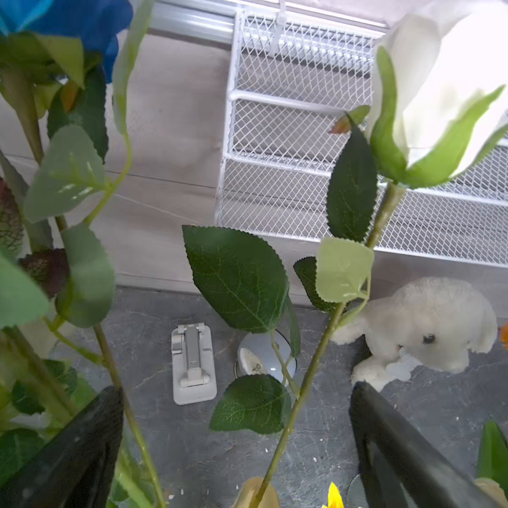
The photo places the white plush toy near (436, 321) at a depth of 13.7 inches.
The side offset from the fingertips to the white plush toy works out to 9.7 inches right.
